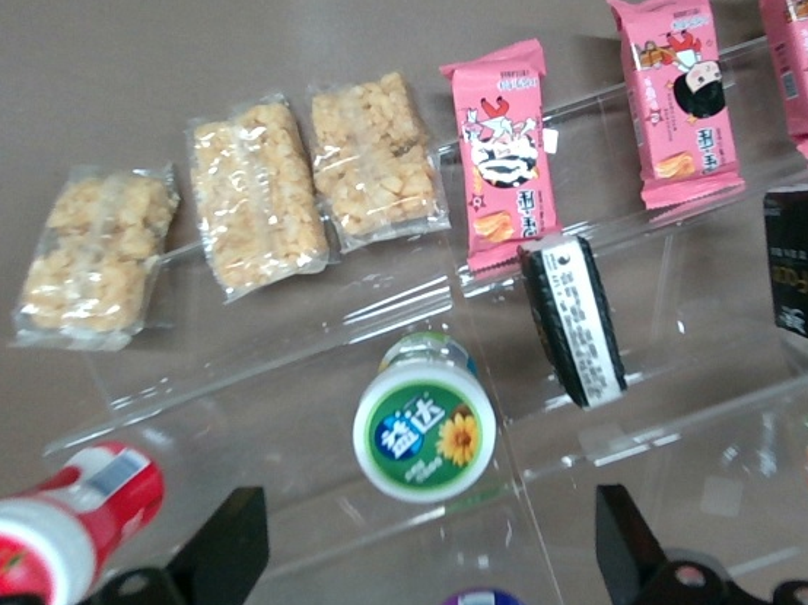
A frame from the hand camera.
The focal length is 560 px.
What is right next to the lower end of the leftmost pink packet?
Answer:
A small black package with a white label is right next to it.
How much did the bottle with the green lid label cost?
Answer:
I can't tell its price from the photo.
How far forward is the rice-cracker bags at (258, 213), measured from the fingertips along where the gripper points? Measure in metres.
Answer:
Approx. 0.189 m.
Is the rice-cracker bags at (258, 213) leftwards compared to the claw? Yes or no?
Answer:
yes
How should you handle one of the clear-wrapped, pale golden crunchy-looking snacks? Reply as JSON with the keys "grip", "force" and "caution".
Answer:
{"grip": "close the jaws across the sides of the packet", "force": "gentle", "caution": "avoid squeezing hard, as the snack may crumble or the wrapper may tear"}
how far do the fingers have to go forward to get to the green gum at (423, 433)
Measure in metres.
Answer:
0.061 m or so.
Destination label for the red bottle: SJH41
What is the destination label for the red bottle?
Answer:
The red bottle's destination label is SJH41.
